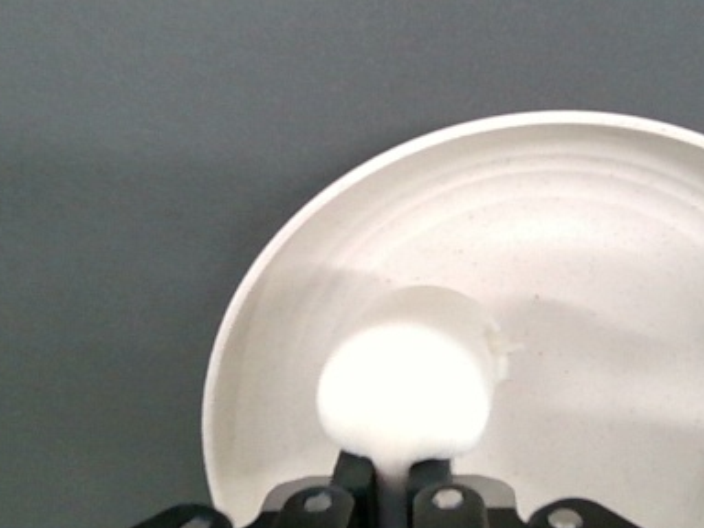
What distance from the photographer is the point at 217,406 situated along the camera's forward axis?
21.0 cm

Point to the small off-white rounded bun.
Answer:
(406, 391)

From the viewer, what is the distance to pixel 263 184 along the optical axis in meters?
0.217

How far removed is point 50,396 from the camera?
0.838ft

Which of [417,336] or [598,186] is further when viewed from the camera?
[598,186]

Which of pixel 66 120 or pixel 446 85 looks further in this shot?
pixel 66 120

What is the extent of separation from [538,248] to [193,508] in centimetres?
12.0

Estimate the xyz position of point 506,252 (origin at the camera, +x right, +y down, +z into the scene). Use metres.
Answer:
(0.045, -0.003, 0.204)

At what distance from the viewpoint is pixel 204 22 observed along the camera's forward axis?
0.204 m

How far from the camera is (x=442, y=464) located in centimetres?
13.7

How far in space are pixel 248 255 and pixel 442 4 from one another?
0.095 meters

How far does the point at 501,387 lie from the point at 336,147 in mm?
89

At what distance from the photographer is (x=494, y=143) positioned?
0.182 m

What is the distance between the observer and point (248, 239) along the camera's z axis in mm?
224

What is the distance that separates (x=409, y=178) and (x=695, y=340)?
99 millimetres

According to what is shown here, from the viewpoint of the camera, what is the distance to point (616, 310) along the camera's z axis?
0.205m

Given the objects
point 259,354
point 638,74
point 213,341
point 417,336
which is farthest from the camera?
point 213,341

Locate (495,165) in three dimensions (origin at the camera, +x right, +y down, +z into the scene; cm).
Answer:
(4.0, -2.7, 19.1)
